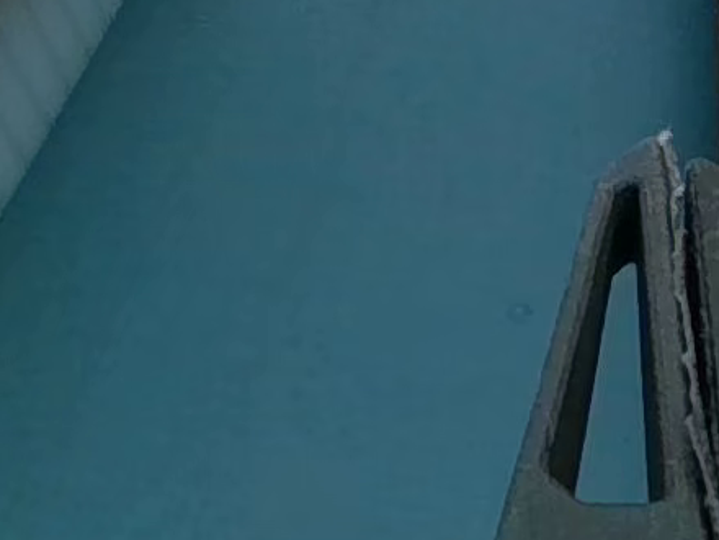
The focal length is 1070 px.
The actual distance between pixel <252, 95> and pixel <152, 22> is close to 146 millimetres.
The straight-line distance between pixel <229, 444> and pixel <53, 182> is 291 millimetres.
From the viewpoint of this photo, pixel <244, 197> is 788 millimetres away.
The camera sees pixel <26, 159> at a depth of 862 millimetres.
